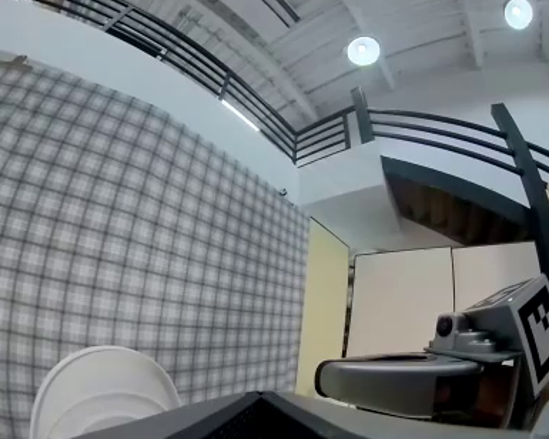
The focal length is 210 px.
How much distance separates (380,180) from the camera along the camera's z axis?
2.237 metres

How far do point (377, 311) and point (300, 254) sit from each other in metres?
0.978

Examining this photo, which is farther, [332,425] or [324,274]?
[324,274]

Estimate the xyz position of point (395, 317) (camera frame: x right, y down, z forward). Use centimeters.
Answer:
(103.2, 75.1, 156.0)

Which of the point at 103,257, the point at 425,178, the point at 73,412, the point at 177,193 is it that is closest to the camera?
the point at 73,412

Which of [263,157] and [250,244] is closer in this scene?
[250,244]

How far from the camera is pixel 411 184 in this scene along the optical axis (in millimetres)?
2355

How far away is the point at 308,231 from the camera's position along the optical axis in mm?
1468

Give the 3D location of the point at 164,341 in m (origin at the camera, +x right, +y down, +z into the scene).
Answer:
(-0.359, 0.385, 0.566)

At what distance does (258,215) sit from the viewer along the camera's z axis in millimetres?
1101

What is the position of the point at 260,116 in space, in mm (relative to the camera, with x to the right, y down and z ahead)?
(-165, -1374, 2860)

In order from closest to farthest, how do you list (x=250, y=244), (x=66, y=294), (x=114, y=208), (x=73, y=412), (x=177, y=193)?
(x=73, y=412) → (x=66, y=294) → (x=114, y=208) → (x=177, y=193) → (x=250, y=244)

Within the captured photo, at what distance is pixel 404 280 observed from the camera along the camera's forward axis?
66.03 inches

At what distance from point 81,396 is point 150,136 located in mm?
819

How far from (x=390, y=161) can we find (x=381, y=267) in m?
1.218

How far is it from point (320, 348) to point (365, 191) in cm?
171.9

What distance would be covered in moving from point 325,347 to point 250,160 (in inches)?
73.72

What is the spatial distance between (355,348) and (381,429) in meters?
1.967

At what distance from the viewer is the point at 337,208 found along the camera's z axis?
105.44 inches

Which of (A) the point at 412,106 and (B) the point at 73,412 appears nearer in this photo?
(B) the point at 73,412

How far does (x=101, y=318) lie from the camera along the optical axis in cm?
44.6

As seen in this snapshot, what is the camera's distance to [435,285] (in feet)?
4.942

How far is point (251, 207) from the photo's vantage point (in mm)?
1071
